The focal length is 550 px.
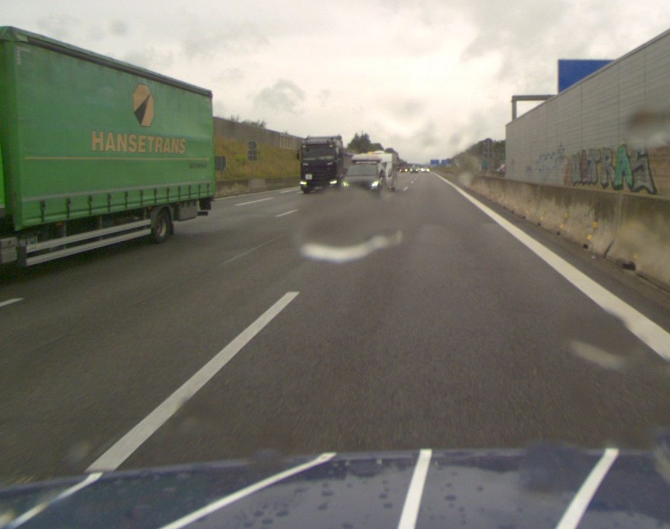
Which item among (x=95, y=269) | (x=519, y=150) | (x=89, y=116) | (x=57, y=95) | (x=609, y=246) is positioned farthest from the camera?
(x=519, y=150)

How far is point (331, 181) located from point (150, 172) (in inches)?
951

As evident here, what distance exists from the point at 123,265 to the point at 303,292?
4609mm

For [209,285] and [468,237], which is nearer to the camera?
[209,285]

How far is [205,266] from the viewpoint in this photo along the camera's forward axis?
10.4 meters

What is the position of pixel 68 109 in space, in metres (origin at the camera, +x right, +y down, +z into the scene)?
(-4.23, -2.58, 9.56)

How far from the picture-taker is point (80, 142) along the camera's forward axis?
988 cm

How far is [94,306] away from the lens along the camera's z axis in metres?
7.94

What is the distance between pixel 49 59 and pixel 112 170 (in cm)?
243

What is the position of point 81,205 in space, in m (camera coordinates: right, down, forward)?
(-4.10, -1.06, 10.06)

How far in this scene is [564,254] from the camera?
9.43 metres

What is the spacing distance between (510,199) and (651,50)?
7200 millimetres

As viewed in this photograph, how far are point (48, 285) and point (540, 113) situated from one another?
23.4 m

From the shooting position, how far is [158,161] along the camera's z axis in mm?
12560

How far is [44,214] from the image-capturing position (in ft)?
30.0

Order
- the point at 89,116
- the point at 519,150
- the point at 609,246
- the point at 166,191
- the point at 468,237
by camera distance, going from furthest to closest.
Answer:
1. the point at 519,150
2. the point at 166,191
3. the point at 468,237
4. the point at 89,116
5. the point at 609,246

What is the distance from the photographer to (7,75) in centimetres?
848

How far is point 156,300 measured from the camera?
26.4 ft

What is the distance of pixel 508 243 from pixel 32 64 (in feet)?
28.6

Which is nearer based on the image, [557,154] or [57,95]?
[57,95]

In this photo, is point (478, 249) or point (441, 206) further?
point (441, 206)

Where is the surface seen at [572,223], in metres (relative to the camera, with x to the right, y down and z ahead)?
(4.72, -0.77, 10.24)

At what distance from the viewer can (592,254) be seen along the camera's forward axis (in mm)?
8565
